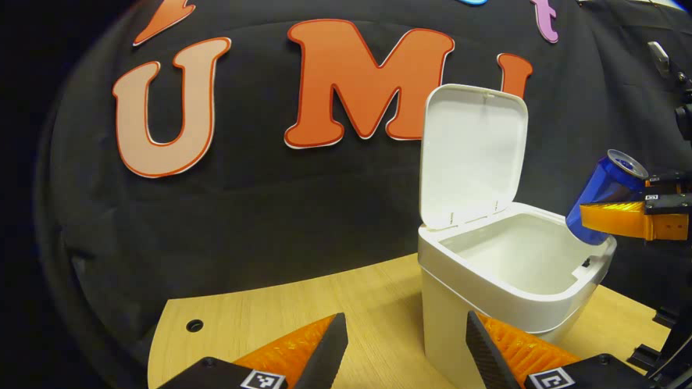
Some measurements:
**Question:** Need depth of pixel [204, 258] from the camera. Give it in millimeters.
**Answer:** The depth of pixel [204, 258] is 517 mm.

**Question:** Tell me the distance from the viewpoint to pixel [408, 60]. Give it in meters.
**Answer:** The distance between the lens and pixel [408, 60] is 0.471 m.

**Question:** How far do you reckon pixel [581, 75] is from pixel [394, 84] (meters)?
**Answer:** A string stretched from pixel [581, 75] to pixel [394, 84] would measure 0.808 m.

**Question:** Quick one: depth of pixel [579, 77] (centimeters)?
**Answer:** In this image, the depth of pixel [579, 77] is roughly 53.6 cm.

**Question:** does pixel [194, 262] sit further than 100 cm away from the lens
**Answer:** No.

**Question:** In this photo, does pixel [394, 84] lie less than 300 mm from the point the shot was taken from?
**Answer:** No.

